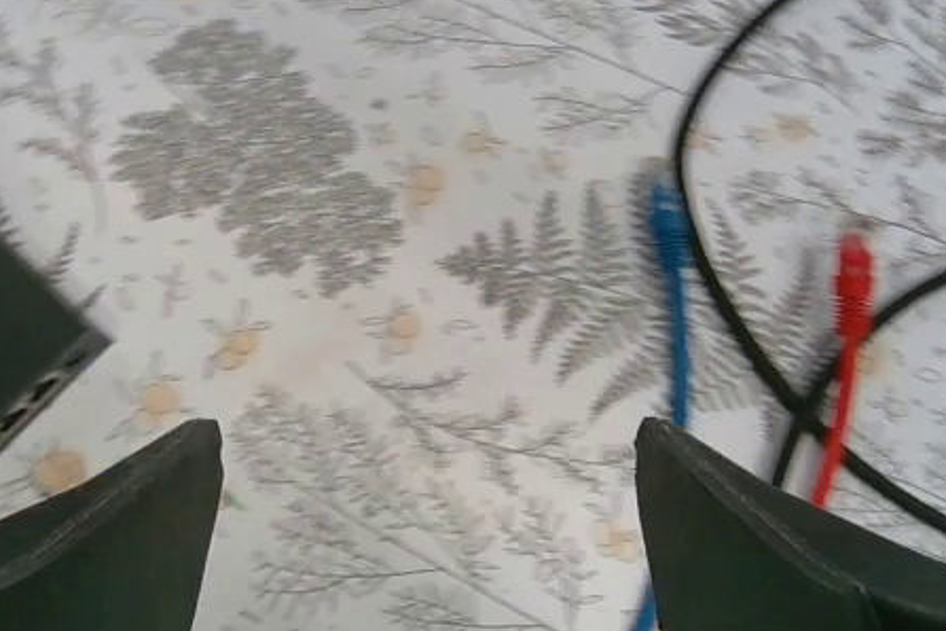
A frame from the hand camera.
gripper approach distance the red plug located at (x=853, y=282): 0.12m
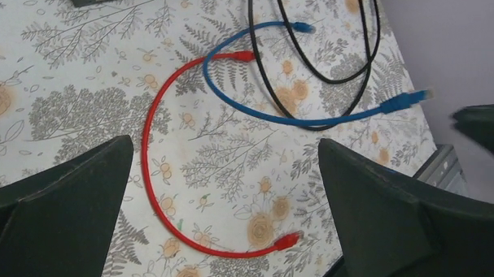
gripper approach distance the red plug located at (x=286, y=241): 0.04m
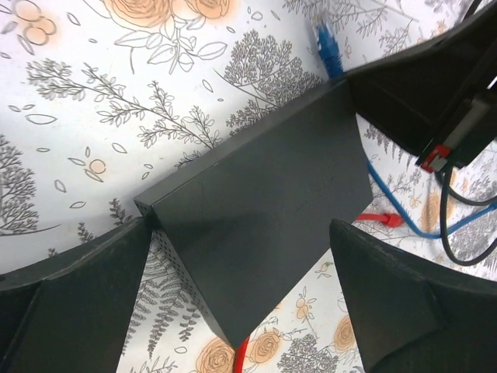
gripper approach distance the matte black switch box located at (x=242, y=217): 0.01m
